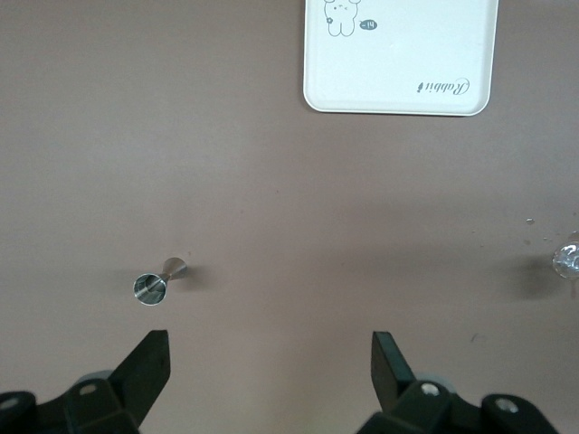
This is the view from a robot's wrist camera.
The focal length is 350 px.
Should the hand be moved left or right to match up with the silver jigger at pixel column 149, row 287?
A: right
B: left
B: left
if the hand moves 24 cm straight ahead, does it still fall short of the silver jigger at pixel column 149, row 287
A: No
B: Yes
B: Yes
